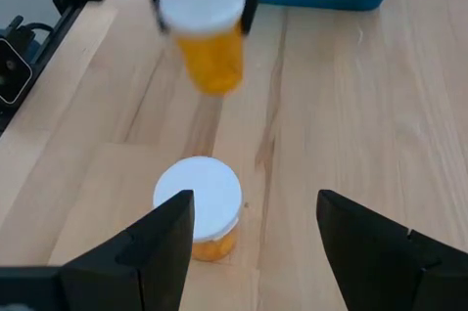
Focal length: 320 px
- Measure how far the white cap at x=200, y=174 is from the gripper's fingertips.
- 61 mm, roughly.
